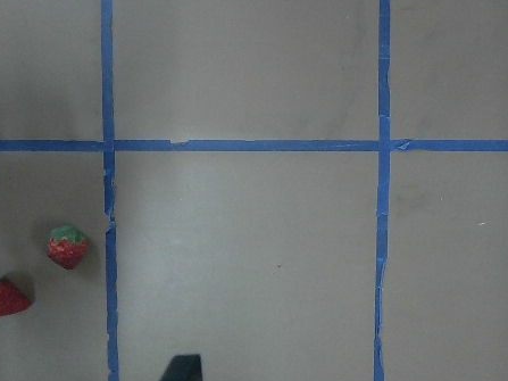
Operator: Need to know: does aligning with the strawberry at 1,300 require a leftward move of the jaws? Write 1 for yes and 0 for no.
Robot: 1
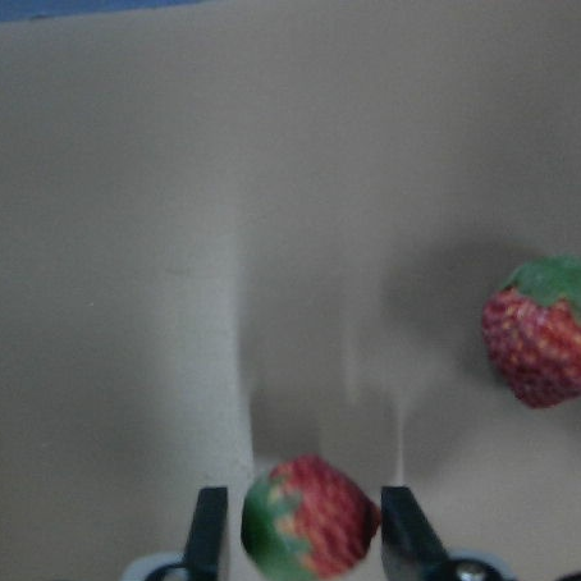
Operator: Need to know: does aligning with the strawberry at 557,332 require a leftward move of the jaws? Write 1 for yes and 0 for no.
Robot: 0
